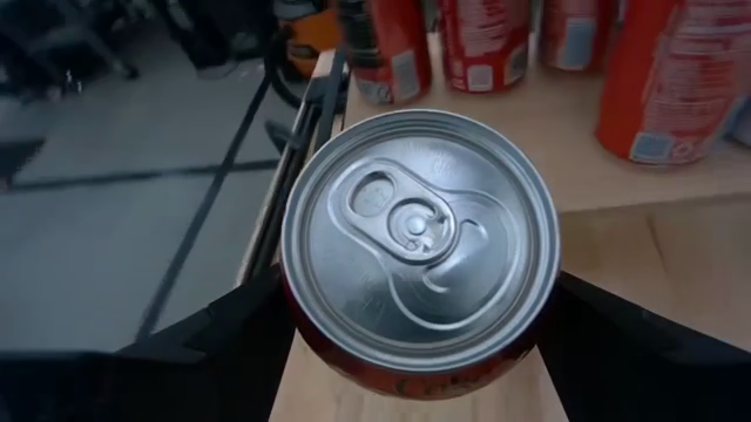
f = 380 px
Suppose I mirror this picture across its horizontal axis. Would the orange can seen at (577, 19) then appear on the right or left?

right

Moving a pointer leftward across the image, is the red can seen at (381, 24) reached after the orange can seen at (577, 19)?

yes

